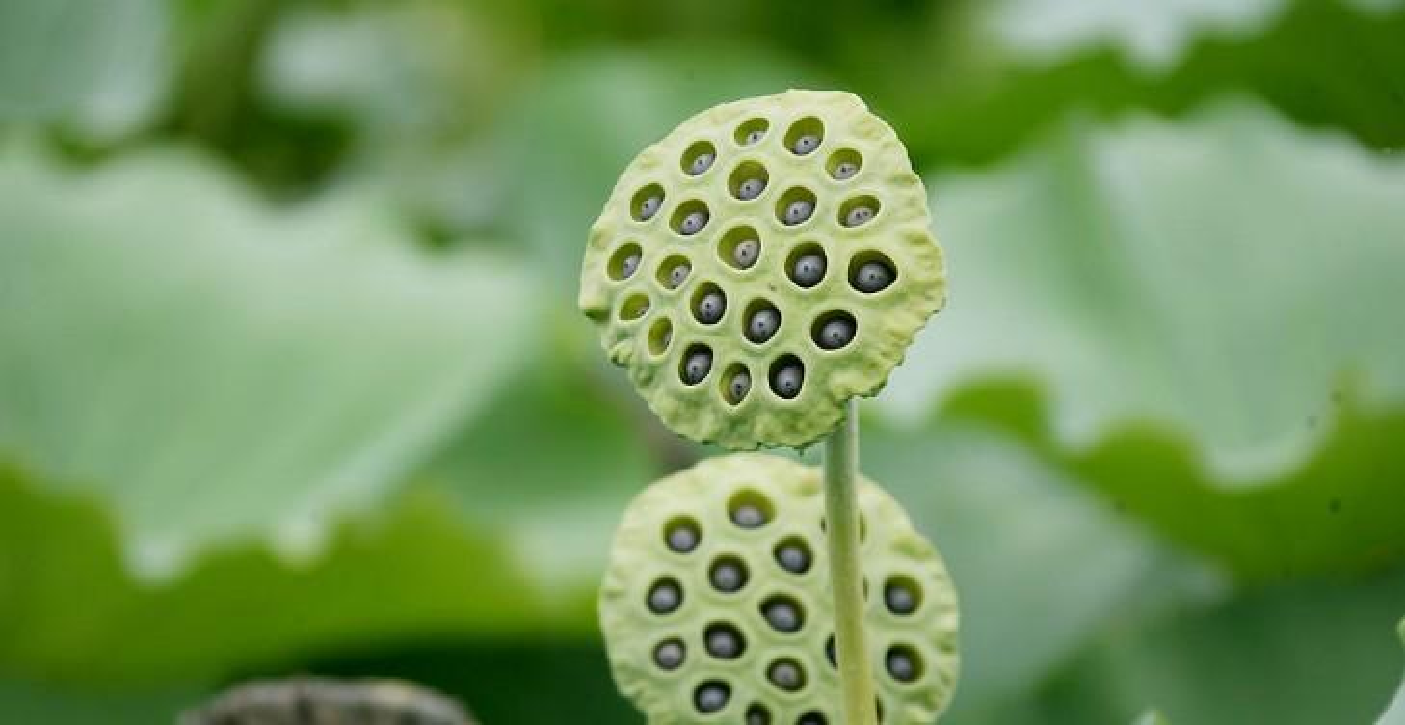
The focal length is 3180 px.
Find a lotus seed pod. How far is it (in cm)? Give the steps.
Pixel: (766, 249)
Opposite edges: (646, 400), (889, 130)
Size in the image = sqrt((889 - 646)^2 + (400 - 130)^2) = 363 px
Actual size ≈ 10.3 cm
Distance = focal length * actual size / size in the image = 3180 * 10.3 / 363 = 90.2 cm
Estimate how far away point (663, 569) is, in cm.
103.6
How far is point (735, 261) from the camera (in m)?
0.908
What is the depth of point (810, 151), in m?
0.911
